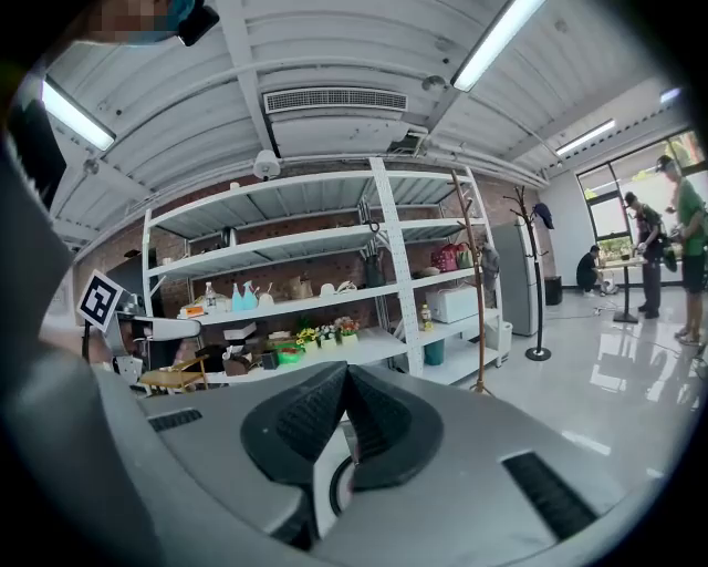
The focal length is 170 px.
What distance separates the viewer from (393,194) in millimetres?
1486

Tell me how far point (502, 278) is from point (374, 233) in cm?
206.8

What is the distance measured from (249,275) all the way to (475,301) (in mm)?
2159

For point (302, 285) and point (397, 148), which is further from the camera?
point (397, 148)

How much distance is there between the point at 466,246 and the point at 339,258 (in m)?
1.272

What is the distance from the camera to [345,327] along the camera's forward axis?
1253mm

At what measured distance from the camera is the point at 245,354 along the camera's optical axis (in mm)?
1067

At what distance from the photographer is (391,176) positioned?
1.127 meters

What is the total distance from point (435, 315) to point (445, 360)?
0.501m

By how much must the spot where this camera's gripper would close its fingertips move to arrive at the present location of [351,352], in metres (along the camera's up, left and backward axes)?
(-0.444, -0.022, -1.034)

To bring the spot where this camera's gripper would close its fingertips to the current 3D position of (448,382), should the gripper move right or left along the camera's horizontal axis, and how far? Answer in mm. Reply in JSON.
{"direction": "right", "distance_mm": 805}

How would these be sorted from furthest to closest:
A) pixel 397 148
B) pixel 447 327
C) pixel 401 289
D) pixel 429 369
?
pixel 397 148 > pixel 429 369 > pixel 447 327 > pixel 401 289

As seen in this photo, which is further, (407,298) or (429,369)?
(429,369)

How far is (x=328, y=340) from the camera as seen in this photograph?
125.2cm

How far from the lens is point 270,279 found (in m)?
1.603

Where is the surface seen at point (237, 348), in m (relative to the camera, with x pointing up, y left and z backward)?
(-0.565, 0.961, -1.240)

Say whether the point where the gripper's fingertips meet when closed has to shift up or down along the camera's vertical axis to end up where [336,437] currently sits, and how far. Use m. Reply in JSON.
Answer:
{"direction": "down", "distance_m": 0.995}

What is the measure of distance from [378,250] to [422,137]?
54.99 inches

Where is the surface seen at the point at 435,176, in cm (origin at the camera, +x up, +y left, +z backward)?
(88.7, -72.1, -117.9)

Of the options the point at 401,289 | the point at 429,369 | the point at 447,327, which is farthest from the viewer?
the point at 429,369

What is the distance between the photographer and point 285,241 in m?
0.987

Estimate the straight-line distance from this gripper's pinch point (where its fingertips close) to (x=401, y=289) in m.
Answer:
1.044

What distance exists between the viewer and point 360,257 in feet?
5.680

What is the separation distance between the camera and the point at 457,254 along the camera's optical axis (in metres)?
1.376

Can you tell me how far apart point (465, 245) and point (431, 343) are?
991 mm

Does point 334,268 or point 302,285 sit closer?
point 302,285

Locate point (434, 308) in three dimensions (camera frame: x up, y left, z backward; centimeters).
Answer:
(-23.0, -75.9, -139.5)
